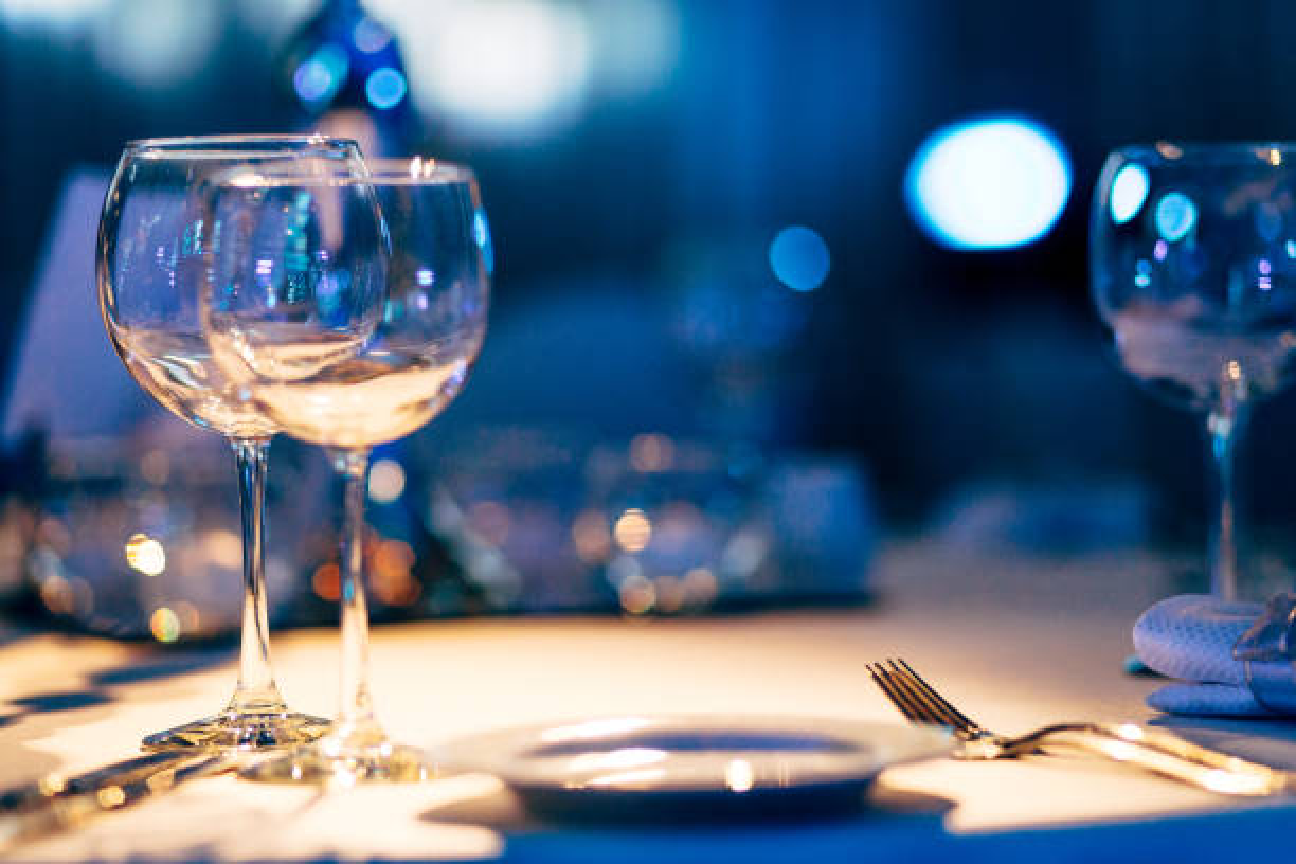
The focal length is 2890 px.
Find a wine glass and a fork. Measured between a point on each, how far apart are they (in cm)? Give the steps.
Wine glass: at (358, 378), depth ≈ 95.5 cm
Fork: at (1083, 740), depth ≈ 95.8 cm
Difference across the image ≈ 26.8 cm
Depth difference = 95.8 - 95.5 = 0.3 cm
Distance = √(difference across the image² + depth difference²) = √(26.8² + 0.3²) = 26.8 cm
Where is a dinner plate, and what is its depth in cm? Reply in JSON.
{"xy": [695, 763], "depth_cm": 92.1}
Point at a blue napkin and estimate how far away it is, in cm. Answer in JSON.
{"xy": [1199, 655], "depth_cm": 106.1}
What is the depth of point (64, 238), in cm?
136.8
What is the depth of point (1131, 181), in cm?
119.5
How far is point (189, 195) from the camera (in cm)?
101.4
